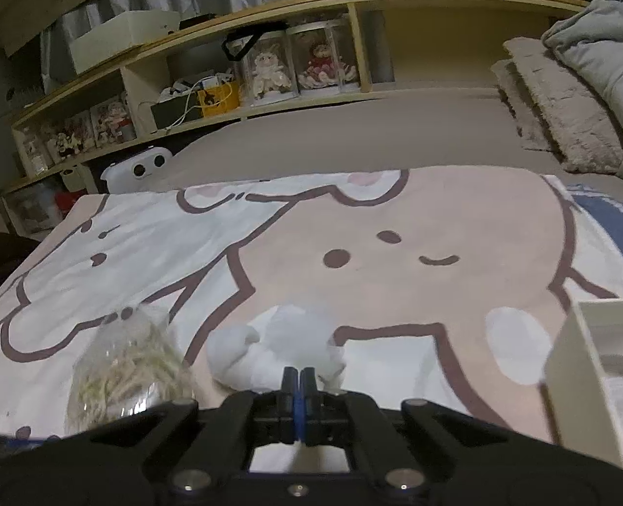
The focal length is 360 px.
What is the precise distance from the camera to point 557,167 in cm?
47.4

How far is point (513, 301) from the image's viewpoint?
0.231 meters

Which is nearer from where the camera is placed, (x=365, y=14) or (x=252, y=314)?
(x=252, y=314)

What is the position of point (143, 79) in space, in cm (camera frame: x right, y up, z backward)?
(-54.2, 58.3, -100.9)

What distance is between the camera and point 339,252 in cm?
31.9

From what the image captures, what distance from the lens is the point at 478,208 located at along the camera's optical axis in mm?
332

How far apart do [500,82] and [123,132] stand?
1.130 metres

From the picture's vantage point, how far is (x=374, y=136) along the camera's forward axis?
63.4cm

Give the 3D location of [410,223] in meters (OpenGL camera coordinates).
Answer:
(0.094, 0.029, -0.338)

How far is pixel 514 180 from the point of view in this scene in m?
0.357

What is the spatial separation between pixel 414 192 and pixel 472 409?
0.256 metres

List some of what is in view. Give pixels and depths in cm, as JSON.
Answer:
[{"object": "white open box", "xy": [582, 362], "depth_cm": 12.3}, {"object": "wooden shelf", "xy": [294, 44], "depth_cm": 92.7}]

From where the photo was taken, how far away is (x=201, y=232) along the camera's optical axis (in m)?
0.388

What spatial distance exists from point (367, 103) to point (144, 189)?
0.555 metres

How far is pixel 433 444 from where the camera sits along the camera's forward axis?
0.065 m

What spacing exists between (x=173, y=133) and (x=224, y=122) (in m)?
0.165

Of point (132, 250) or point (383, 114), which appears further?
point (383, 114)

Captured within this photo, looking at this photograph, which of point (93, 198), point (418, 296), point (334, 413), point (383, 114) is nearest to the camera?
point (334, 413)
